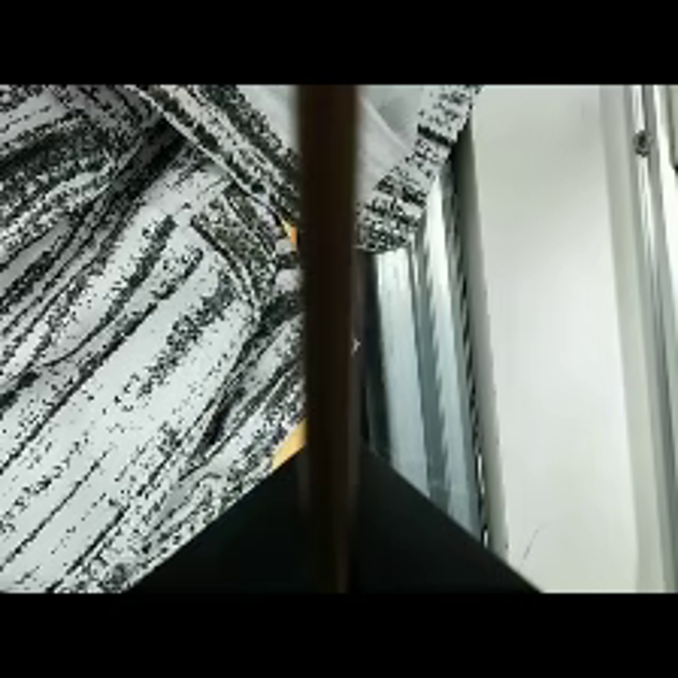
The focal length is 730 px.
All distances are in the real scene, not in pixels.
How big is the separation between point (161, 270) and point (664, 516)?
24.8cm

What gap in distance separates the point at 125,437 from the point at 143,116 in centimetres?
9.4

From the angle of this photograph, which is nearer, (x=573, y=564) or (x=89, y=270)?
(x=89, y=270)

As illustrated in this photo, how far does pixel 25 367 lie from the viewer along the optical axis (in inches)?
7.92

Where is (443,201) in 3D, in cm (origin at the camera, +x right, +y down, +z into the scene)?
(5.1, -6.0, 29.3)

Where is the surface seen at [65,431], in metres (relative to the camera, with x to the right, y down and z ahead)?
(-0.073, 0.024, 0.213)

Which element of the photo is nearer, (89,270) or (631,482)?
(89,270)

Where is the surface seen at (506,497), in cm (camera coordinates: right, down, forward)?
(8.0, 6.1, 30.2)

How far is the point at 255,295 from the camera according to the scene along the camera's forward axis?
9.35 inches

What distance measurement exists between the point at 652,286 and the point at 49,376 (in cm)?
25.1

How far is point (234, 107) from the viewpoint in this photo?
221mm

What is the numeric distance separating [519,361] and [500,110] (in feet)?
0.340

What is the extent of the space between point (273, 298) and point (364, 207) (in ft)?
0.171

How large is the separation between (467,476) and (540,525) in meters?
0.040

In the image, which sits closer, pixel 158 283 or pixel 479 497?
pixel 158 283

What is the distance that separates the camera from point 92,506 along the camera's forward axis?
0.710ft

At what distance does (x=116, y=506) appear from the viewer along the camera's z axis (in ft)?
0.716

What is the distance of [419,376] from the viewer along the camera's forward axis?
29.1cm

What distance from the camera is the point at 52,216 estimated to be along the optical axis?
0.662 ft

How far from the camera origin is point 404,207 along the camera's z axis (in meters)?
0.280

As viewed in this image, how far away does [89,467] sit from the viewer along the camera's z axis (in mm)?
215
